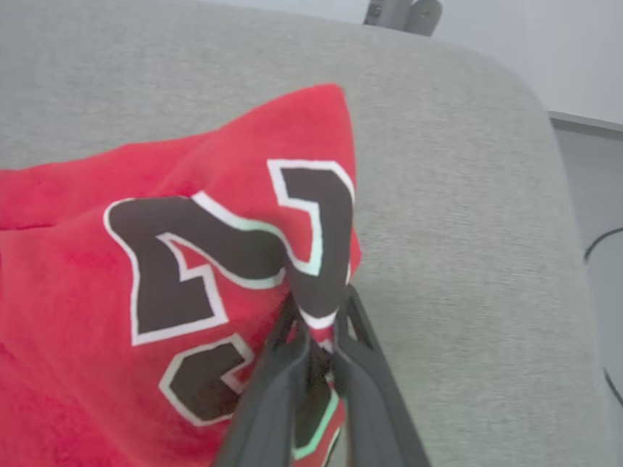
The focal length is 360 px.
depth to the point at (125, 97):
23.7cm
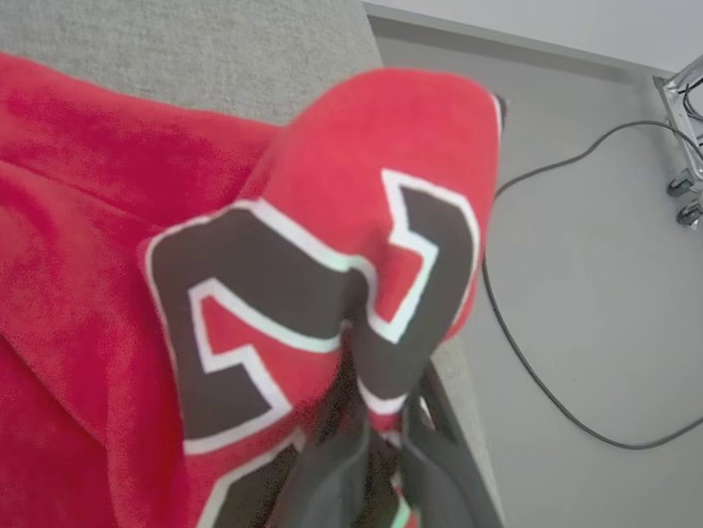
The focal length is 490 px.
depth to the point at (173, 54):
19.8cm
